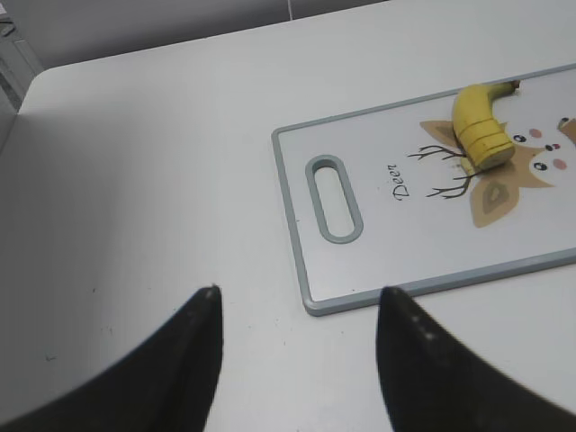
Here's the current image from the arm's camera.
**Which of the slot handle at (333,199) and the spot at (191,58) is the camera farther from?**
spot at (191,58)

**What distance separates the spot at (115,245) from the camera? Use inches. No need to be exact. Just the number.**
17

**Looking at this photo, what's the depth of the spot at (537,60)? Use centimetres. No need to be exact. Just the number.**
52

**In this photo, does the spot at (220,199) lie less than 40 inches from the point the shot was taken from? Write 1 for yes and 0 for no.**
1

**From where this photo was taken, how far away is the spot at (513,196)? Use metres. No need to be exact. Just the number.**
0.40

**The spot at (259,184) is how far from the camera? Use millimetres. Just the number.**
449

